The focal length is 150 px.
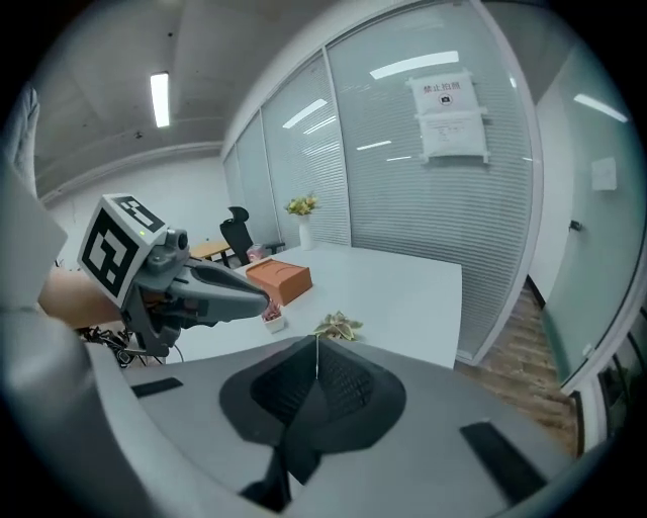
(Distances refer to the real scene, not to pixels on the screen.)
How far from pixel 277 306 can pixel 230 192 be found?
3348mm

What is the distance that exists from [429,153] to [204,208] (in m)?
3.69

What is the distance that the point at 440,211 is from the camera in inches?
26.47

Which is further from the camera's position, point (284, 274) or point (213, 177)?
point (213, 177)

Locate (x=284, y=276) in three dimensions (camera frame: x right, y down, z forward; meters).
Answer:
(-0.121, 0.054, 0.506)

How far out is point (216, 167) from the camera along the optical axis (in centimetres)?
264.7

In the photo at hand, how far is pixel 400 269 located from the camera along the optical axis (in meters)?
0.59

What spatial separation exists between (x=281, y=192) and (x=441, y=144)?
4.825ft

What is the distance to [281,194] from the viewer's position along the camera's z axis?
5.163 feet

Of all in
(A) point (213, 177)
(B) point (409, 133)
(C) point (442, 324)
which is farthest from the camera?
(A) point (213, 177)

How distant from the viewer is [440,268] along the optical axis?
544mm

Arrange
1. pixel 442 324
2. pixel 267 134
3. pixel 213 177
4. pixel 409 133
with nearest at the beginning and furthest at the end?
pixel 442 324
pixel 409 133
pixel 267 134
pixel 213 177

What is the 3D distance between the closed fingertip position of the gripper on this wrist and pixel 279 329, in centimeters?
30.4

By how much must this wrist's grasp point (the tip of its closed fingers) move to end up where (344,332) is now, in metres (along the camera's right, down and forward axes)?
(0.049, 0.073, 0.146)

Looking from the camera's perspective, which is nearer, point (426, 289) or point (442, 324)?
point (442, 324)

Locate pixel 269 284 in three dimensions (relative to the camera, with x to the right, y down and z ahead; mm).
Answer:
(-165, 78, 477)

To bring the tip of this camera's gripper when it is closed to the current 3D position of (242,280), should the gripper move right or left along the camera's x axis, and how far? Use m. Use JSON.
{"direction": "left", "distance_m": 0.089}

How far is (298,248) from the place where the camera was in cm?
107.7

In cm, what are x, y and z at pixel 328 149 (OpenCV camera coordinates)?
(5.7, -83.1, 98.8)

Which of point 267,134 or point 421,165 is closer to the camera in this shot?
point 421,165

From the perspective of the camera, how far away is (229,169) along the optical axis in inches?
97.30

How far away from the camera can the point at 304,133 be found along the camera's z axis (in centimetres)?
106.6

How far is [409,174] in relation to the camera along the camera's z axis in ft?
2.33

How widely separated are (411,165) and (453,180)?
23.4 cm

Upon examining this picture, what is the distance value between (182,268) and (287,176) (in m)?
1.55

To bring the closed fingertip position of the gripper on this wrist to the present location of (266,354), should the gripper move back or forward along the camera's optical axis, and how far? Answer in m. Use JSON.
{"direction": "back", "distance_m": 0.028}

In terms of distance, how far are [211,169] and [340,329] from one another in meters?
3.94
